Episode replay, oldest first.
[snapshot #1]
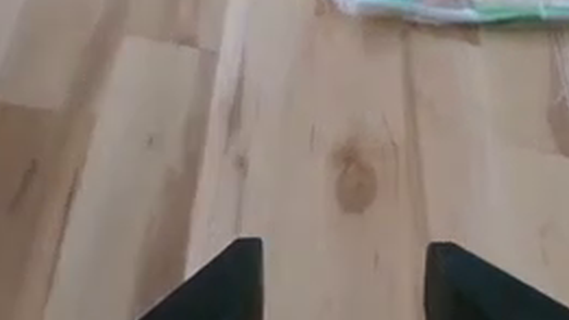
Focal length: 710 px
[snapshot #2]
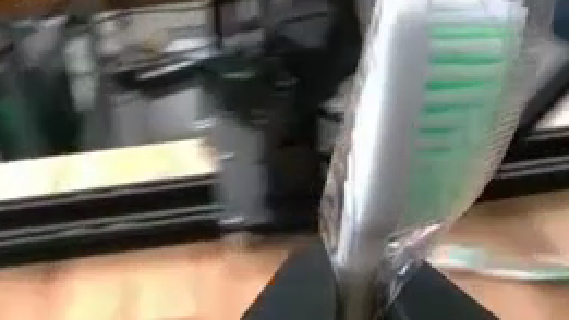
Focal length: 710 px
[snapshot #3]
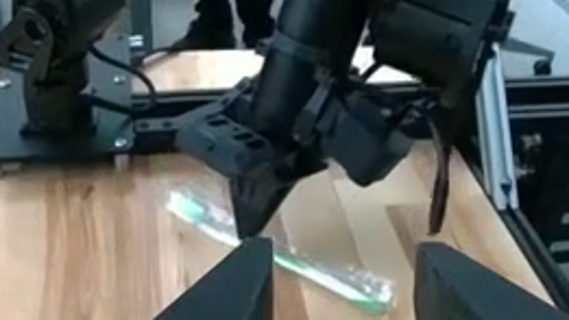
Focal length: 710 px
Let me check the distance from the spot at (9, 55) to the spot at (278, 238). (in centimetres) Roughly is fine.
26 cm
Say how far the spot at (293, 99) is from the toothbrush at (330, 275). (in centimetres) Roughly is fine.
15 cm
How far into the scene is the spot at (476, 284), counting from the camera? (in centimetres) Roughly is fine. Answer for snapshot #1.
9 cm
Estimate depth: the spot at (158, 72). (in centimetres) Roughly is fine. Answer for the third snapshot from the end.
31 cm
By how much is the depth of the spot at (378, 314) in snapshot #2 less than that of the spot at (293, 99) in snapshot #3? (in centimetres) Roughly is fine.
37 cm
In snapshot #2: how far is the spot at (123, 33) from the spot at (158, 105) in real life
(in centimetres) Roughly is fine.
61 cm
